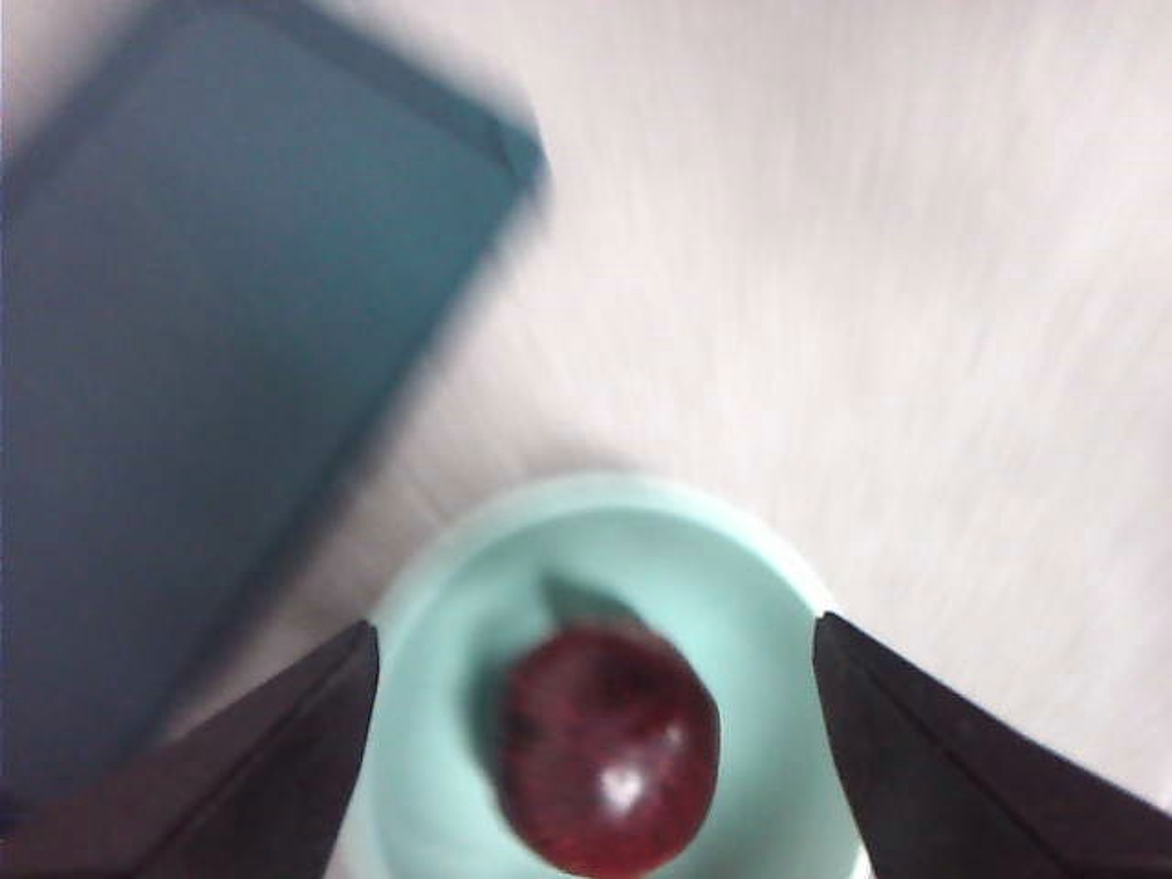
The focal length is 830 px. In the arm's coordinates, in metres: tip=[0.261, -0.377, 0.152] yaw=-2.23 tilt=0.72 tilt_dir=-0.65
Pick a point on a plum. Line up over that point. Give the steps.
Plum: pixel (608, 748)
Going straight down, the gripper lands at: (608, 681)
Offset right in the image ≈ 0.000 m
Offset up in the image ≈ -0.014 m
Image right, in the arm's axes = (cos(yaw), sin(yaw)) = (cos(-2.23), sin(-2.23)) = (-0.612, -0.790)
Image up, in the arm's axes = (-sin(yaw), cos(yaw)) = (0.790, -0.612)
Move = offset right × image right + offset up × image up = 0.000 × (-0.612, -0.790) + (-0.014) × (0.790, -0.612) = (-0.011, 0.009) m
Goal = tip + move = (0.261, -0.377) + (-0.011, 0.009) = (0.250, -0.368) m
Length of the move = √((-0.011)² + 0.009²) = 0.014 m
Lined up before the move (within 0.02 m)? 0.014 < 0.02, so yes
